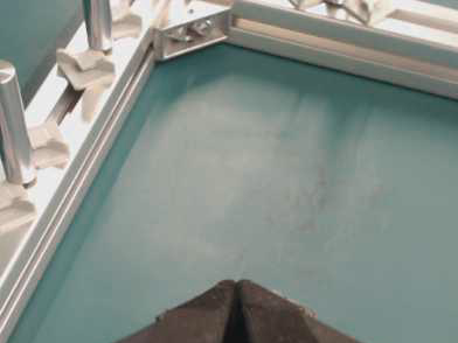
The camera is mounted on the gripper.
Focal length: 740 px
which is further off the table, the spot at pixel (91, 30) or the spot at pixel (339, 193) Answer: the spot at pixel (91, 30)
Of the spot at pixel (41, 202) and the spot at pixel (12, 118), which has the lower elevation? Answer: the spot at pixel (41, 202)
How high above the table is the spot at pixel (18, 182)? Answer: 0.032 m
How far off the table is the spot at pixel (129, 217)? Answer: 0.000 m
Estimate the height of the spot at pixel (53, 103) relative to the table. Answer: 0.028 m
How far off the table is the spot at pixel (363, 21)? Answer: 0.029 m
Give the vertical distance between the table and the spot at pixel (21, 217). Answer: 0.030 m
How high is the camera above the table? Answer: 0.244 m
